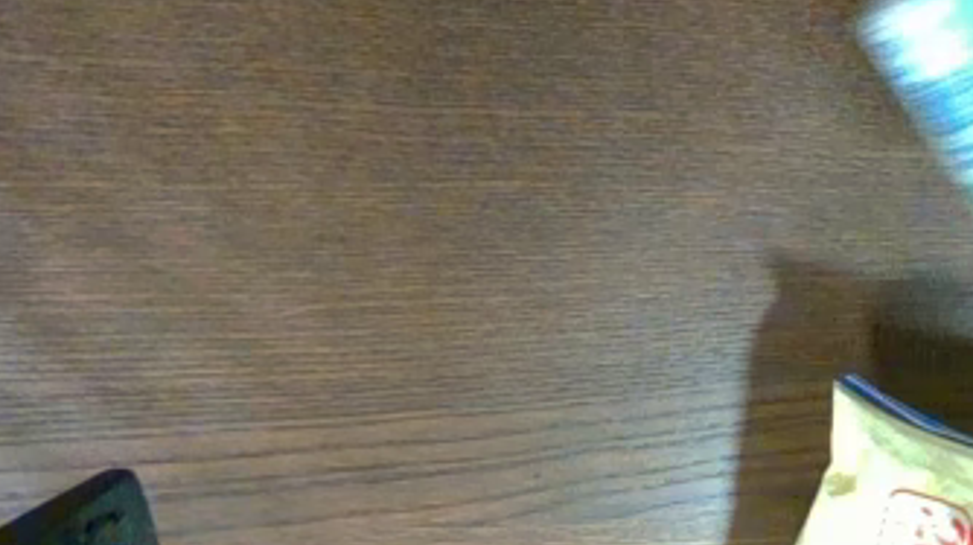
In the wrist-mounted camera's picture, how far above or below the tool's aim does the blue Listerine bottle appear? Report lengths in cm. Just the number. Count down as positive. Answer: -0.9
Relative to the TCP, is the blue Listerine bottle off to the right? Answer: Yep.
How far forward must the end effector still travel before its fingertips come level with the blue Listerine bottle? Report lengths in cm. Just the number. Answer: 13.6
